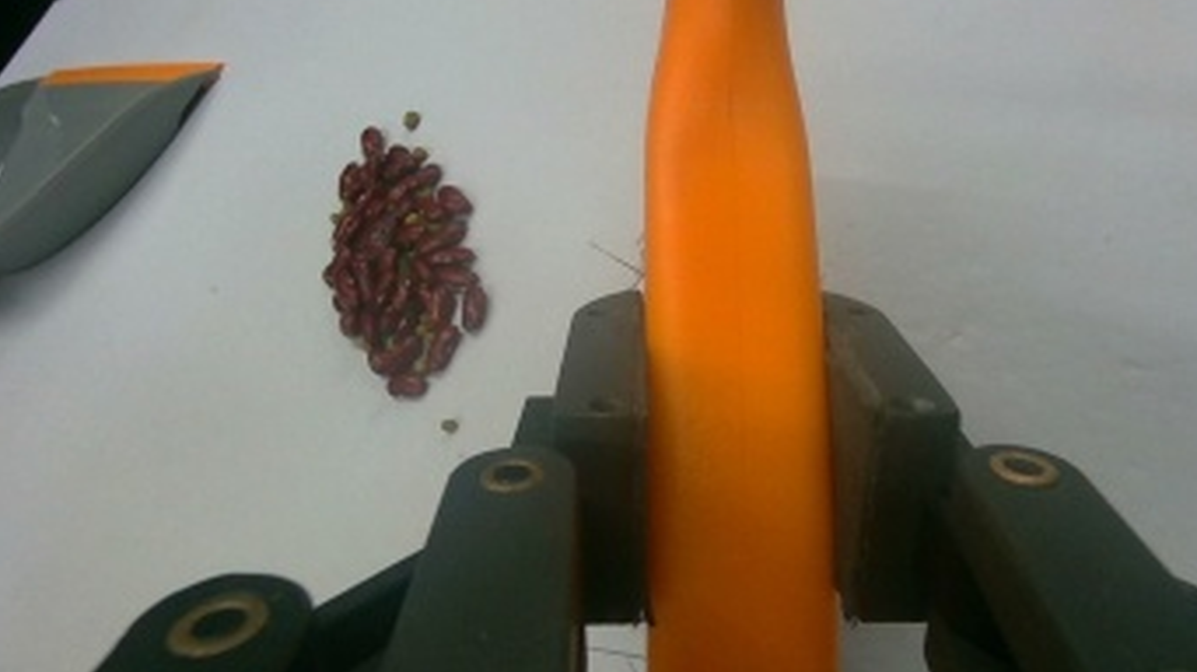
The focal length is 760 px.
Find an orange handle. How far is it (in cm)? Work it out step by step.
Location: (743, 635)
Opposite edges: (649, 364), (821, 363)
Size in the image = √((821 - 649)² + (364 - 363)²) = 172 px
True size ≈ 1.9 cm
Depth = focal length × true size / size in the image = 760 × 1.9 / 172 = 8.4 cm
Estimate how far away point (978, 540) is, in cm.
6.7
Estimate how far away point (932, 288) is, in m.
0.171
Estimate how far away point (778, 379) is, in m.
0.084
